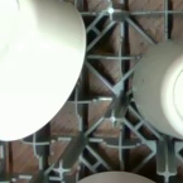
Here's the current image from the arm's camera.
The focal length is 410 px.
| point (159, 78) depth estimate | 25.6 cm |
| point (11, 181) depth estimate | 39.8 cm |
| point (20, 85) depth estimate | 26.4 cm |
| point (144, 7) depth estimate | 35.6 cm |
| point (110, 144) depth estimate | 37.4 cm |
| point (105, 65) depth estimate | 36.9 cm |
